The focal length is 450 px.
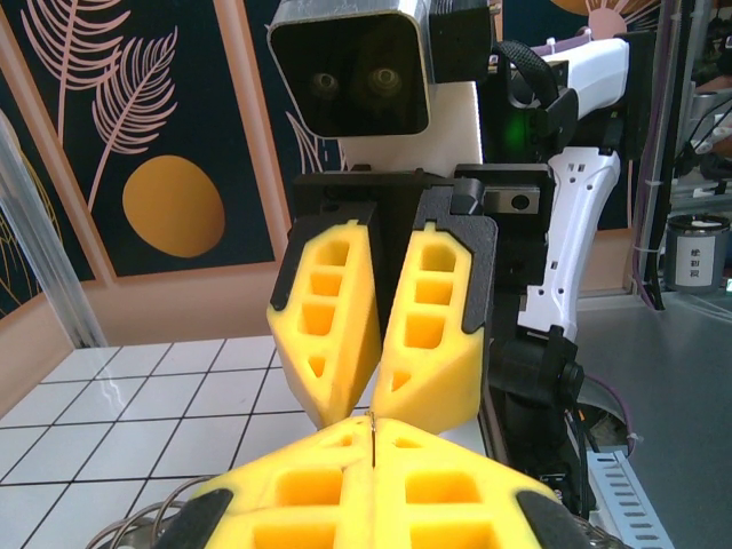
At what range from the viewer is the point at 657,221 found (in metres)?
0.689

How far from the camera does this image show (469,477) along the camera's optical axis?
0.227ft

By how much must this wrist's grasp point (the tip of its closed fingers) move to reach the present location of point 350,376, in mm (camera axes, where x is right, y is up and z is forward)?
(-5, 5, 37)

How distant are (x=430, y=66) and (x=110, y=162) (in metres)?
0.765

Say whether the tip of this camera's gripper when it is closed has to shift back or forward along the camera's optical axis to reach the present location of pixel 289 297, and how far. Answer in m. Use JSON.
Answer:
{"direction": "forward", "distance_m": 0.042}

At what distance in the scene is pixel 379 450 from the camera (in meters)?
0.076

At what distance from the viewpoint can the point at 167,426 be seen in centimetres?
61.3

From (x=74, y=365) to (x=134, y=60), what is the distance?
517 mm

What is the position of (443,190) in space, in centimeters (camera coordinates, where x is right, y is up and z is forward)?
(2.6, 2.9, 15.0)

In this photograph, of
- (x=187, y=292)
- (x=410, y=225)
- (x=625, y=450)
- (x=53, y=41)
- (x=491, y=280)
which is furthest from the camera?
(x=187, y=292)

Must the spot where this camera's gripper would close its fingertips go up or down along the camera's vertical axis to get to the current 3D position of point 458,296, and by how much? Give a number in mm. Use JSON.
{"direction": "up", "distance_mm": 29}

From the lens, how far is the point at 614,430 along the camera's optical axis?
1.667 feet

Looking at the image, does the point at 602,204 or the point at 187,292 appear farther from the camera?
the point at 187,292

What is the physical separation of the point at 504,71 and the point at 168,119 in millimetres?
617

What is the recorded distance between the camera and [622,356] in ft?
2.021

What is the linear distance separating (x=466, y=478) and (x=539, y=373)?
1.271 ft

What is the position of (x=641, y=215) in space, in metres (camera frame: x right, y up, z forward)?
(0.433, 0.096, 0.700)

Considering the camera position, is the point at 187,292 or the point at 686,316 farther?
the point at 187,292

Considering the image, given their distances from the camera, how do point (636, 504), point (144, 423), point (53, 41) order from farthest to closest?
1. point (53, 41)
2. point (144, 423)
3. point (636, 504)

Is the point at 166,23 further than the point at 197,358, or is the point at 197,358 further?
the point at 197,358

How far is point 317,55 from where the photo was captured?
0.418 ft

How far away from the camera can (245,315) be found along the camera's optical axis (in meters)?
0.844

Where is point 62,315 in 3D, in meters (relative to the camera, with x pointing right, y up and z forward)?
(-0.568, -0.072, 0.844)

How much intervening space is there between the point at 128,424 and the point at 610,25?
0.853 m

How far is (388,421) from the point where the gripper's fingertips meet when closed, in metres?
0.009

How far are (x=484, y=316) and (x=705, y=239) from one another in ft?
2.455

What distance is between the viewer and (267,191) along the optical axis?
29.43 inches
